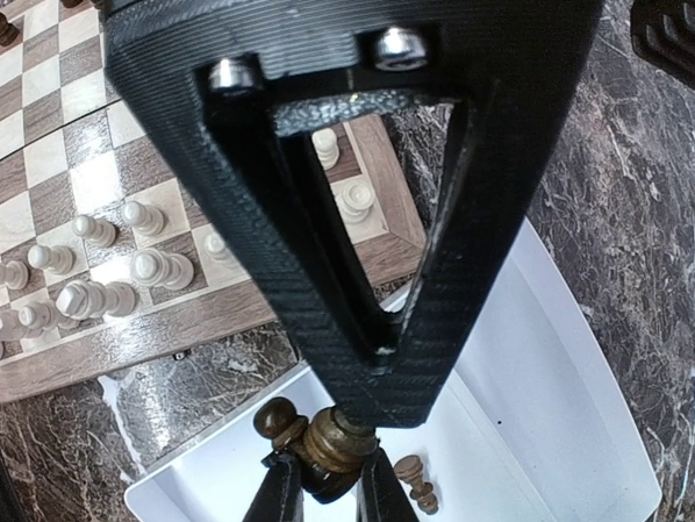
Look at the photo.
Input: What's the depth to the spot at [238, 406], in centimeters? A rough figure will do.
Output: Approx. 21 cm
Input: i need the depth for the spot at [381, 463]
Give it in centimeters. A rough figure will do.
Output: Approx. 8 cm
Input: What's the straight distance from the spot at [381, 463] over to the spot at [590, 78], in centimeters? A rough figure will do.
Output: Approx. 33 cm
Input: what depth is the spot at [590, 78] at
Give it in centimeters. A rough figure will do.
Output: Approx. 26 cm
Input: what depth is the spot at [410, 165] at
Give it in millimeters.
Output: Approx. 232 mm
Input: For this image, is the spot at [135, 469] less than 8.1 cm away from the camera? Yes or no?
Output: No
